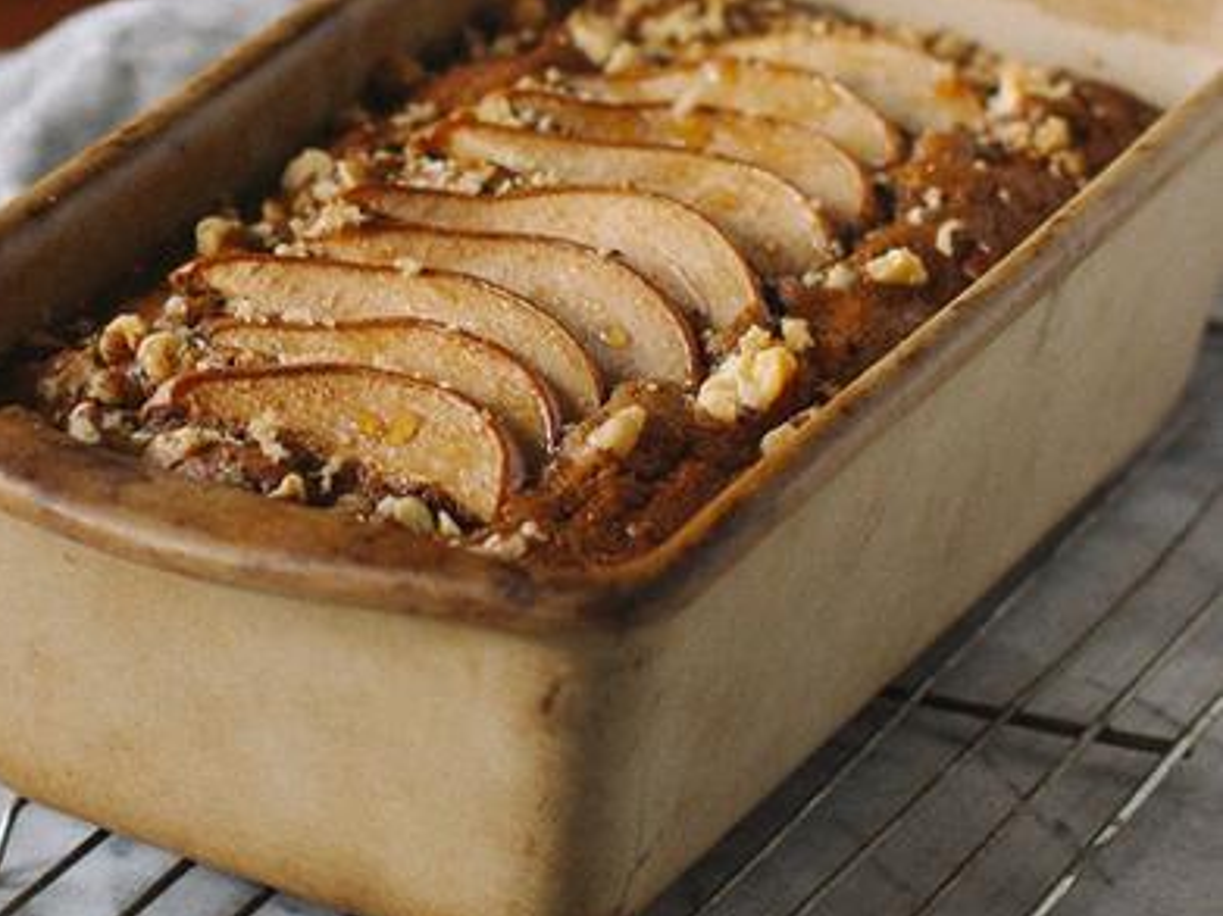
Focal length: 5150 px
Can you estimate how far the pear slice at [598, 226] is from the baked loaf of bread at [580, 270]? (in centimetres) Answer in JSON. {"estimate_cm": 2.0}
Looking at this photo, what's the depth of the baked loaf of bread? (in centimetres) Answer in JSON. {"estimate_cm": 85.0}
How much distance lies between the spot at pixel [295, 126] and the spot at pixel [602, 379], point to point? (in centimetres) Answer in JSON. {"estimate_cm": 11.1}
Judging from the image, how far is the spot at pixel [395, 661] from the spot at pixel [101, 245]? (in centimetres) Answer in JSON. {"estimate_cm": 13.4}
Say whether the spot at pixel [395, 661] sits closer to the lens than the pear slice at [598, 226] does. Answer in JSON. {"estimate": true}
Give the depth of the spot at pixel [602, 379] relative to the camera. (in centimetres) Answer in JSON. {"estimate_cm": 82.8}
